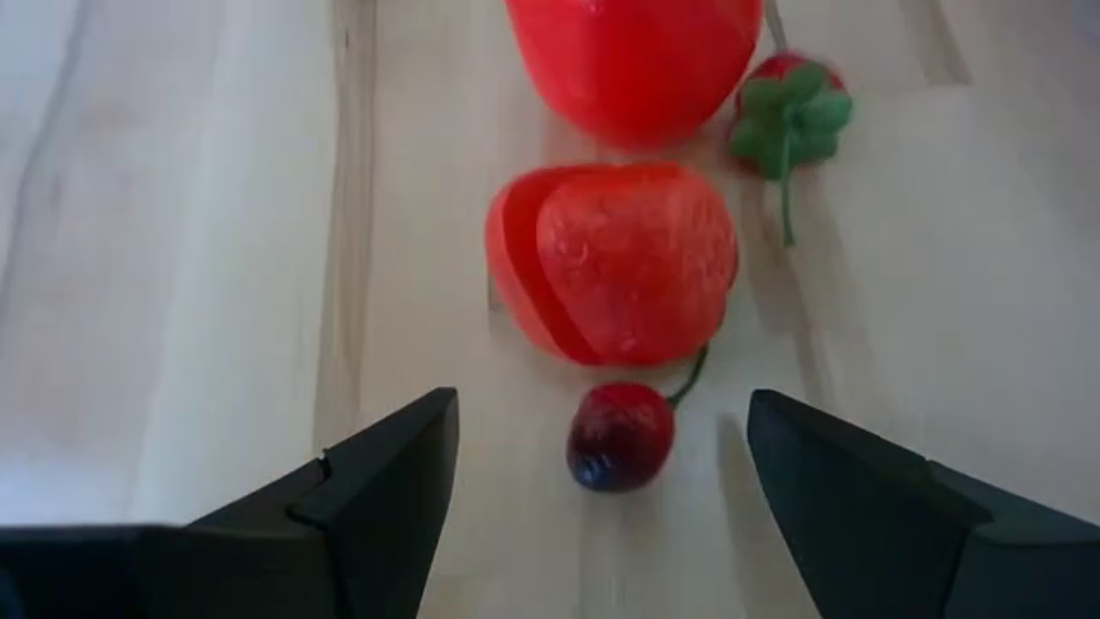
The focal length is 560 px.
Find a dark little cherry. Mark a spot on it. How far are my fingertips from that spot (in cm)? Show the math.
Where the fingertips would meet: pixel (606, 413), depth ~ 11.0 cm
Dark little cherry: pixel (621, 435), depth ~ 10.5 cm
Forward = object depth - fingertip depth = 10.5 - 11.0 = -0.5 cm
Right of the fingertips ~ 0.2 cm
Down from the fingertips ~ 0.4 cm
Distance = sqrt(forward**2 + right**2 + down**2) = sqrt((-0.5)**2 + 0.2**2 + 0.4**2) = 0.7 cm
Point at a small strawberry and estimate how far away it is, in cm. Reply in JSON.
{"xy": [789, 114], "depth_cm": 13.2}
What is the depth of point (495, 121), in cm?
16.1
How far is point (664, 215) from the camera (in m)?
0.104
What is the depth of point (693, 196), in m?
0.107
